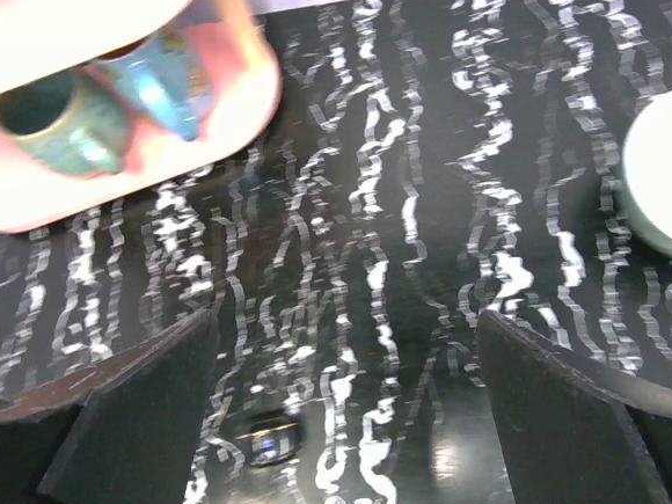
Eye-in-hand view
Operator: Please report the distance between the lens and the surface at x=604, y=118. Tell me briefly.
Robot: 44.3 cm.
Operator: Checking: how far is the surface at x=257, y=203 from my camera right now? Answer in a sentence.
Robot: The camera is 48.2 cm from the surface at x=257, y=203.
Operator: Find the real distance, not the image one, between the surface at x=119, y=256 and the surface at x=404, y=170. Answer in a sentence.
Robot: They're about 31.6 cm apart.
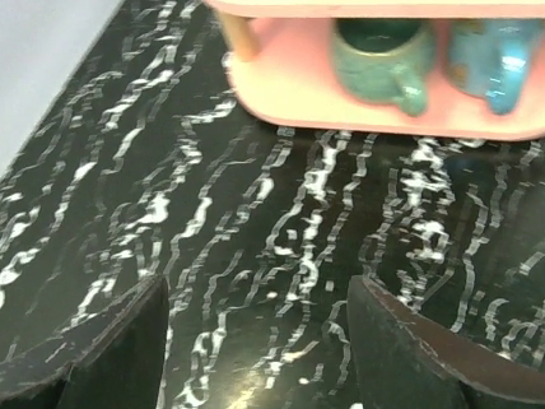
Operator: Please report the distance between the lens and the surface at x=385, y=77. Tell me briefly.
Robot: 47.6 cm.
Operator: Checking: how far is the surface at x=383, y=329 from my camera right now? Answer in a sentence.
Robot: The camera is 10.4 cm from the surface at x=383, y=329.
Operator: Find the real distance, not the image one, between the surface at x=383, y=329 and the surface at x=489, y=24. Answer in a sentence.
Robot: They're about 39.5 cm apart.
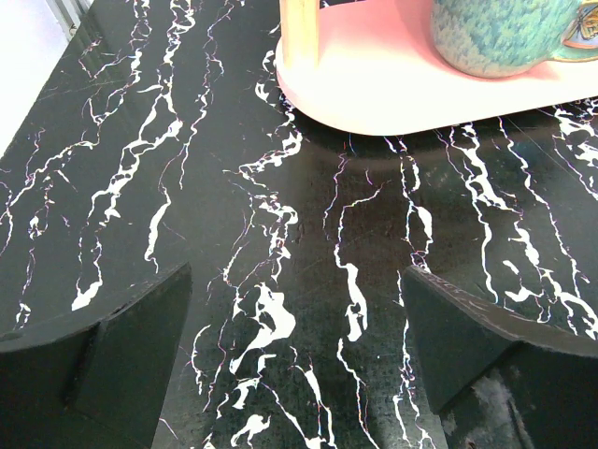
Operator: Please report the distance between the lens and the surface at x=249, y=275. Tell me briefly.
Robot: 24.6 cm.
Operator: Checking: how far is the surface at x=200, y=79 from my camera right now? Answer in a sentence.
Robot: The camera is 35.7 cm from the surface at x=200, y=79.
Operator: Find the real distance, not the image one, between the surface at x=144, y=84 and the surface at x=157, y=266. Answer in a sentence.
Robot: They're about 20.4 cm apart.
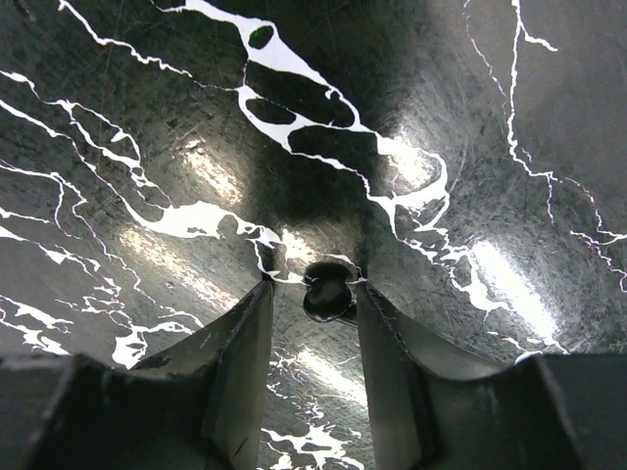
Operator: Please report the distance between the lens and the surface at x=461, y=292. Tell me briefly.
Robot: 15.3 cm.
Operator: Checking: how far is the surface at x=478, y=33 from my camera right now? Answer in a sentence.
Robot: The camera is 10.1 cm from the surface at x=478, y=33.
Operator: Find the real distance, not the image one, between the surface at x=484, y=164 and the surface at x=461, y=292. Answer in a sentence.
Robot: They're about 5.5 cm apart.
